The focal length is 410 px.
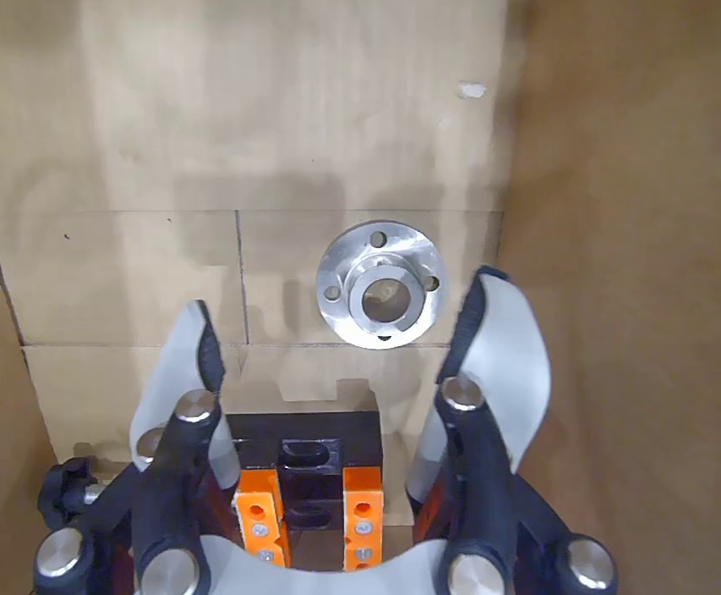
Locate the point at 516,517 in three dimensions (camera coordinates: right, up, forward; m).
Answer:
(0.028, -0.040, 0.076)

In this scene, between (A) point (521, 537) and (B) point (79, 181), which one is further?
(B) point (79, 181)

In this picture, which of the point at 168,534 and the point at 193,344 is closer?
the point at 168,534

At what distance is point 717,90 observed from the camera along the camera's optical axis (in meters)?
0.073

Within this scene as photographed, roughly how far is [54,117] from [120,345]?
10.4 centimetres

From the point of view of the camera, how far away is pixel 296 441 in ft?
0.621

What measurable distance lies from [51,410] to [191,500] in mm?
183

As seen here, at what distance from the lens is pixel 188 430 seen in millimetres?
83

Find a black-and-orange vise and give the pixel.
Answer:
(306, 451)

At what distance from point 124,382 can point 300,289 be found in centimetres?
10.1

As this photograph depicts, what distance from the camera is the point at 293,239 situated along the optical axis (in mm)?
172

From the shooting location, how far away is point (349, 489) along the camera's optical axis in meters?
0.163

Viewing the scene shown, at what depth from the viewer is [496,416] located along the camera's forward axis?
9.2 centimetres

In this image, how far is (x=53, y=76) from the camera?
0.141 m

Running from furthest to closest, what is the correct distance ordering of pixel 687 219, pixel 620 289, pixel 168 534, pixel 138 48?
pixel 138 48, pixel 620 289, pixel 687 219, pixel 168 534

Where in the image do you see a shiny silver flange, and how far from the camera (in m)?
[381, 292], 0.182 m

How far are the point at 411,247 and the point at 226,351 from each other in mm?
98

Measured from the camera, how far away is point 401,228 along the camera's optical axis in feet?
0.565

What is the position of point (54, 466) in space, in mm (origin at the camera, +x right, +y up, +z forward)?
(-148, -84, 186)
